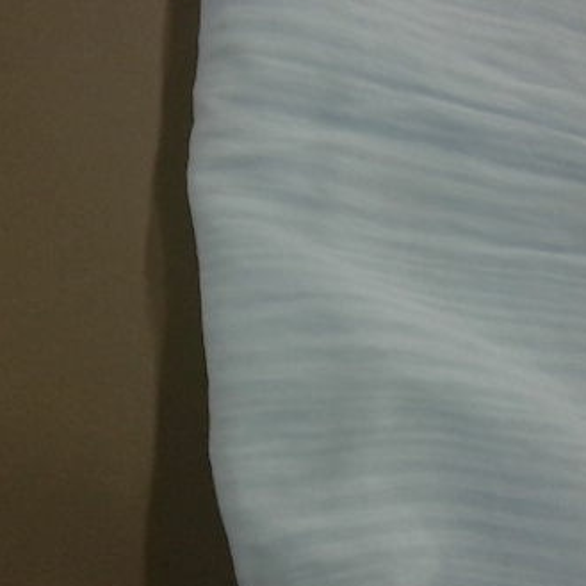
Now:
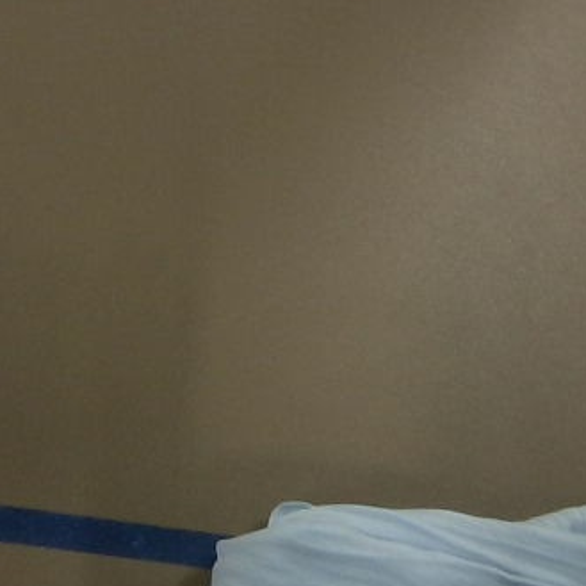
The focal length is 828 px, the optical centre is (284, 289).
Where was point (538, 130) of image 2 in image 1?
out of view
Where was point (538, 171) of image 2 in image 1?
out of view
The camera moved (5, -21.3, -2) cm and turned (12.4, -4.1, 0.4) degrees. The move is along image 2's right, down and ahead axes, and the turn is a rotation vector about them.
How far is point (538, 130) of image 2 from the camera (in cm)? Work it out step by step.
Same point in image 1: out of view, so can't triangulate
Estimated depth ≈ 32.4 cm
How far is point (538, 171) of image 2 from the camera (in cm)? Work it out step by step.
Same point in image 1: out of view, so can't triangulate
Estimated depth ≈ 31.8 cm
